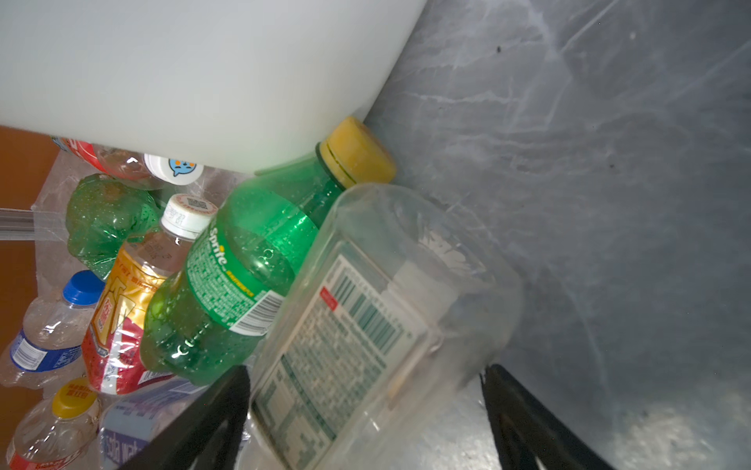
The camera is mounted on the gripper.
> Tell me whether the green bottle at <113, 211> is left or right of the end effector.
left
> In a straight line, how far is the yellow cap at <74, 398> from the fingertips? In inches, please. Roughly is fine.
roughly 13 inches
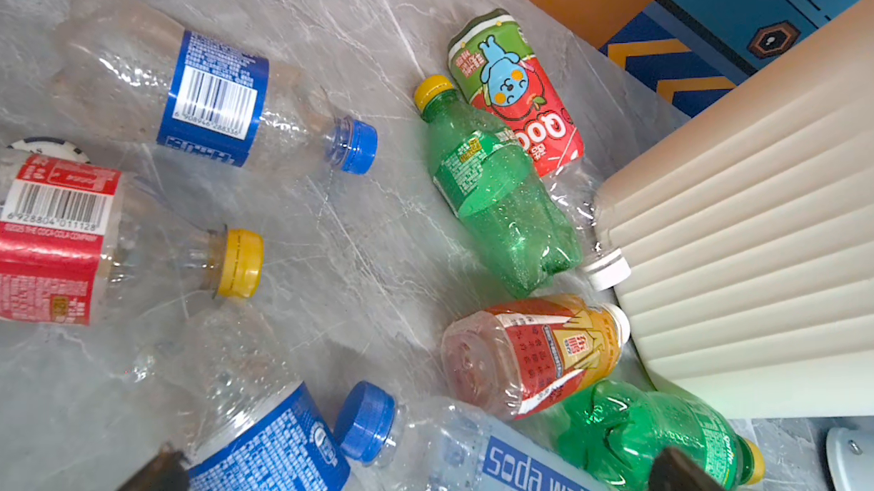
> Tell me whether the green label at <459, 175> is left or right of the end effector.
right
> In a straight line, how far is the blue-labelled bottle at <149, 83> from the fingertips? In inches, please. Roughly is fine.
roughly 8 inches
